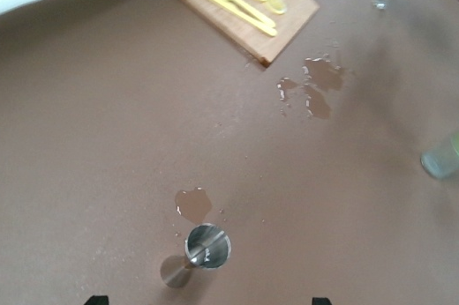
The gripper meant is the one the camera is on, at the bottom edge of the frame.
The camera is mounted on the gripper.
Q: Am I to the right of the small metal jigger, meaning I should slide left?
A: yes
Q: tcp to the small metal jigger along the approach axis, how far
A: I'd say 10.6 inches.
